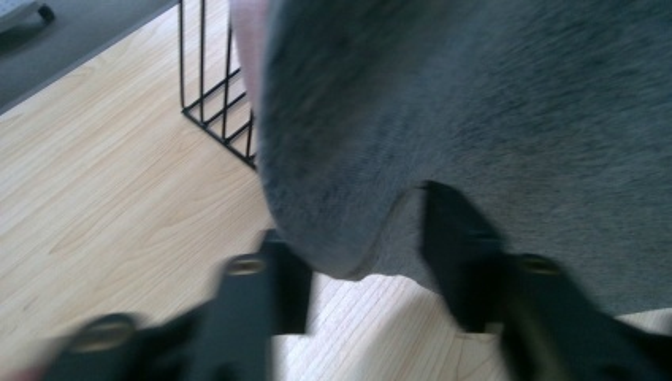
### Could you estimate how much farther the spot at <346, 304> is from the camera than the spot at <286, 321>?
5.8 in

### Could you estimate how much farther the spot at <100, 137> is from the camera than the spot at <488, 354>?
4.3 in

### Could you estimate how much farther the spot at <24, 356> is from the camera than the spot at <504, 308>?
6.2 in

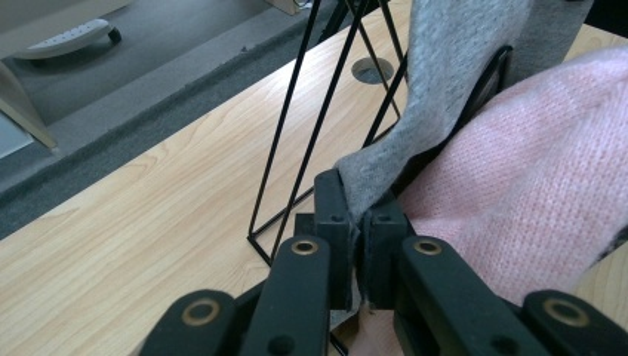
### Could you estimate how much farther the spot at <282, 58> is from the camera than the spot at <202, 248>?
42.3 in

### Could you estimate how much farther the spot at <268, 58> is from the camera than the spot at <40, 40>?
15.2 in

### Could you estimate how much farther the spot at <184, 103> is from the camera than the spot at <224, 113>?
34.2 in

